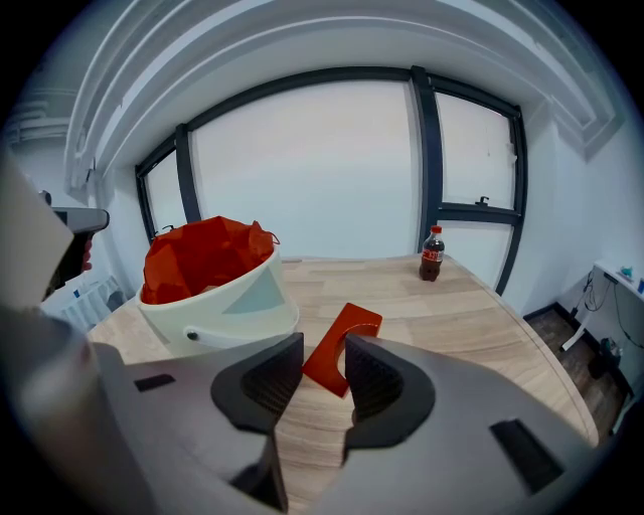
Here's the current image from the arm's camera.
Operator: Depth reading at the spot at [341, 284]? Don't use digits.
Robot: four hundred fifty-one millimetres
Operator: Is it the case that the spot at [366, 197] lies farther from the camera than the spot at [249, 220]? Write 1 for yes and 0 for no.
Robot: 0
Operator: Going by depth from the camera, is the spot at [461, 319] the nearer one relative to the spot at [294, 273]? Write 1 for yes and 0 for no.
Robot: 1
